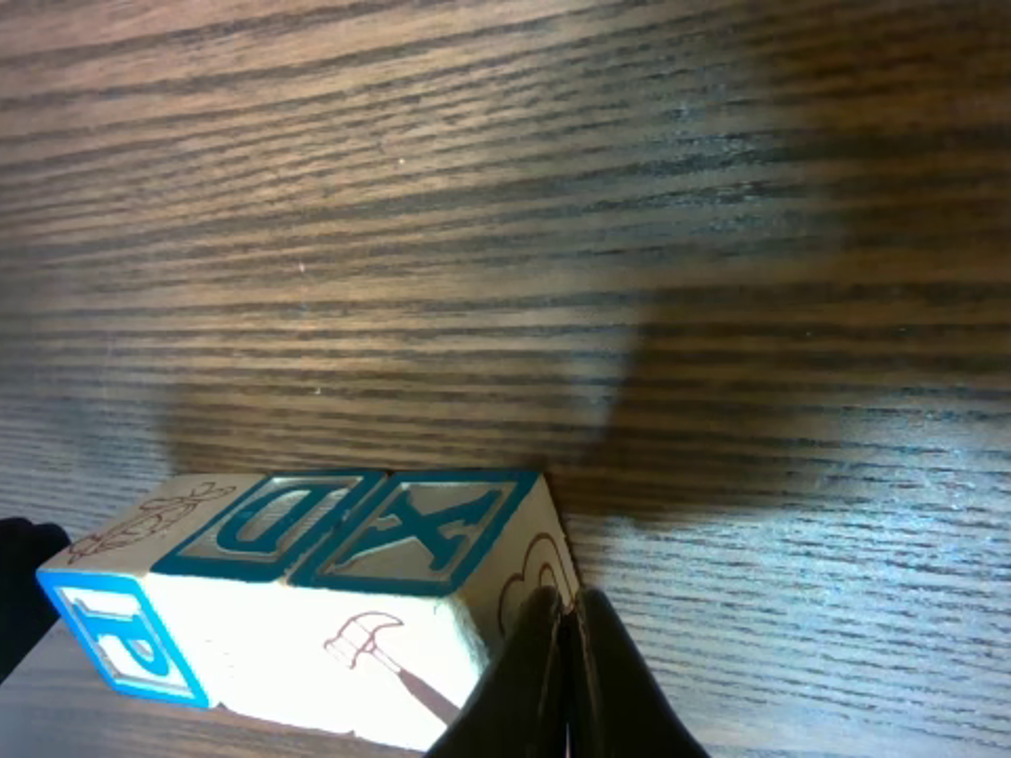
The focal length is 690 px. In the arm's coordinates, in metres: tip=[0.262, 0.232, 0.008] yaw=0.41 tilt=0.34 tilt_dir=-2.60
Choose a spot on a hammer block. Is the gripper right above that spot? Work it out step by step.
Hammer block: pixel (298, 599)
Where the gripper would land: (601, 543)
Gap right in the picture ~ -0.034 m
Gap up in the picture ~ 0.005 m, after correcting for the viewing angle (in raw pixels, the point is below the landing spot)
Picture right, in the arm's axes = (cos(yaw), sin(yaw)) = (cos(0.41), sin(0.41)) = (0.917, 0.399)
Picture up, in the arm's axes = (-sin(yaw), cos(yaw)) = (-0.399, 0.917)
Move = gap right * picture right + gap up * picture up = -0.034 * (0.917, 0.399) + 0.005 * (-0.399, 0.917) = (-0.033, -0.009) m
New position = tip + move = (0.262, 0.232) + (-0.033, -0.009) = (0.229, 0.223) m
Distance to move = sqrt((-0.033)**2 + (-0.009)**2) = 0.034 m
Lined up (within 0.02 m)? 0.034 >= 0.02, so no
